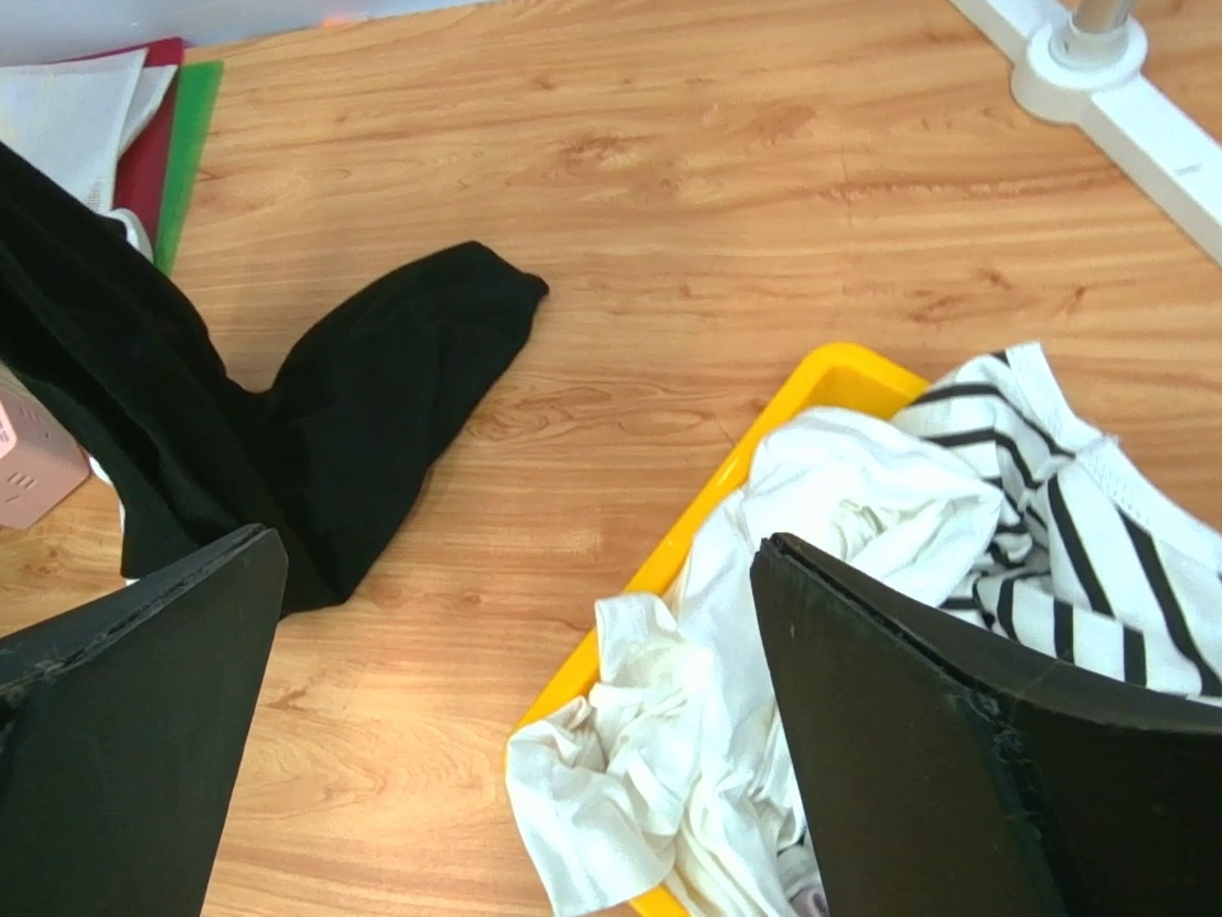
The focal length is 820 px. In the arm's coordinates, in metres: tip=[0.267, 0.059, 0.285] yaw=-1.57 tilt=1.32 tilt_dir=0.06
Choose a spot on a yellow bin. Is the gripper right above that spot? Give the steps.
Yellow bin: at (726, 498)
Going straight down, the gripper lands at: (635, 707)
Gap right in the image ≈ 0.045 m
Gap up in the image ≈ 0.085 m
Image right, in the arm's axes = (cos(yaw), sin(yaw)) = (cos(-1.57), sin(-1.57)) = (0.001, -1.000)
Image up, in the arm's axes = (-sin(yaw), cos(yaw)) = (1.000, 0.001)
Move = gap right × image right + gap up × image up = 0.045 × (0.001, -1.000) + 0.085 × (1.000, 0.001) = (0.085, -0.045) m
Target = tip + move = (0.267, 0.059) + (0.085, -0.045) = (0.352, 0.014) m
Distance to move = √(0.085² + (-0.045)²) = 0.096 m
Lined up (within 0.02 m)? 0.096 ≥ 0.02, so no
